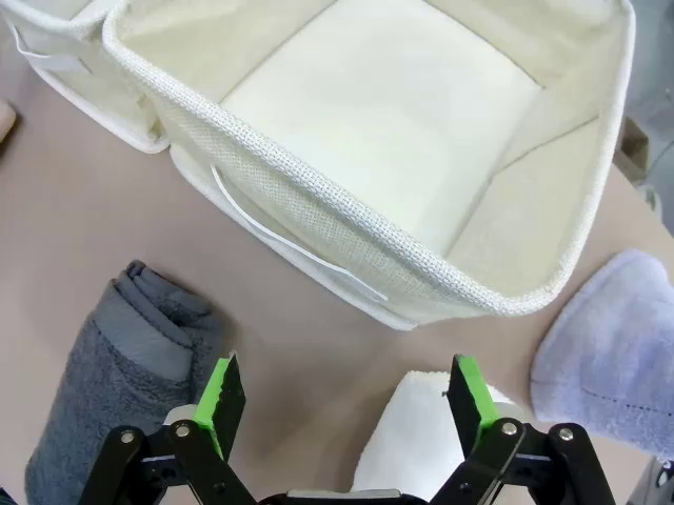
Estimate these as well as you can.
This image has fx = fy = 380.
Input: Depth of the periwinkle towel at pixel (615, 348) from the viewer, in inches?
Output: roughly 7.2 in
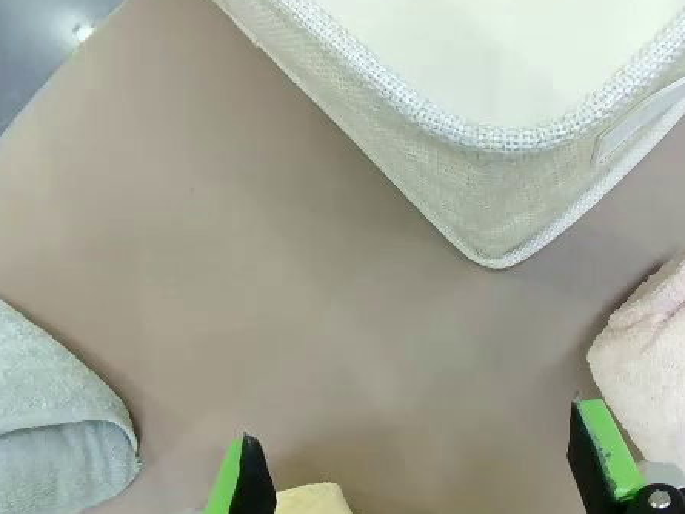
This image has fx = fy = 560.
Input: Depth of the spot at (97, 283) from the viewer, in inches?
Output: roughly 11.4 in
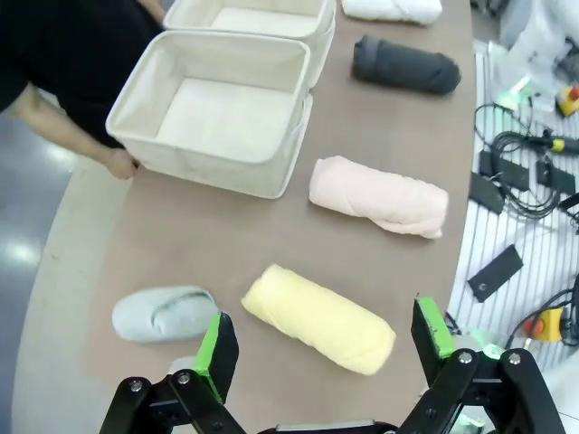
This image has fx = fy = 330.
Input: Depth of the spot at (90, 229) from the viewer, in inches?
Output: roughly 58.1 in
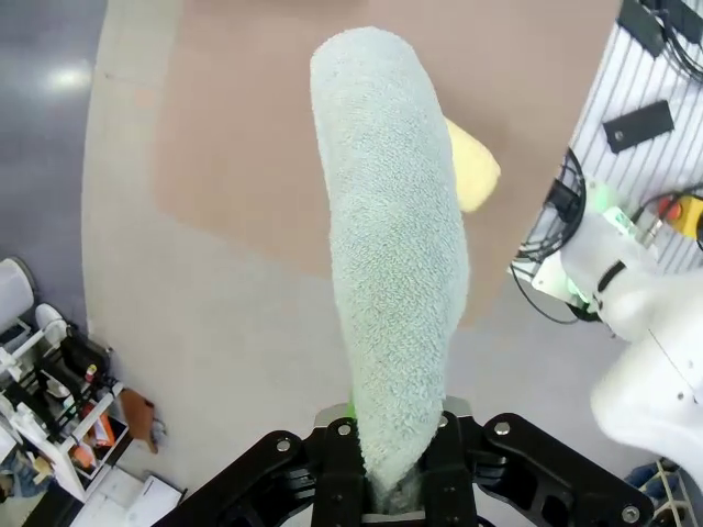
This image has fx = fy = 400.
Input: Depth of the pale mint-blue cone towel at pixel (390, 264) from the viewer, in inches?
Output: roughly 4.9 in
